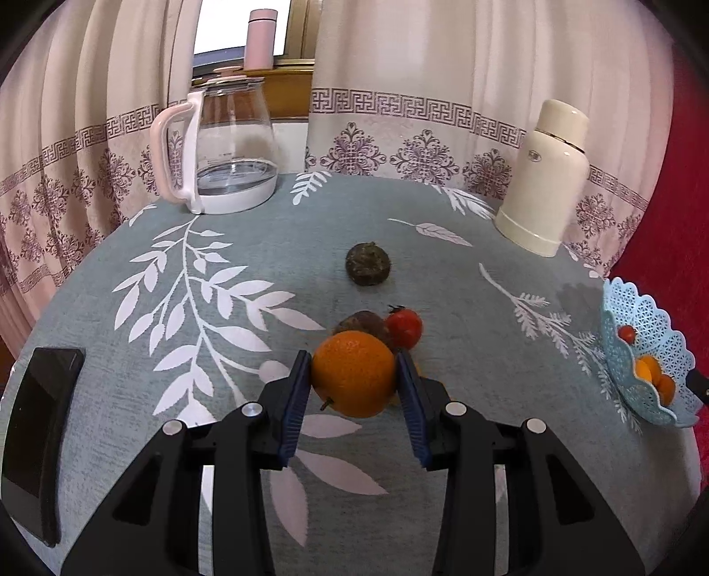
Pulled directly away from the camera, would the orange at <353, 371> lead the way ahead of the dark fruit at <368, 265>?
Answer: no
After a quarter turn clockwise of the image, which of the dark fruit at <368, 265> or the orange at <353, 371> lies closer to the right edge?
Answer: the dark fruit
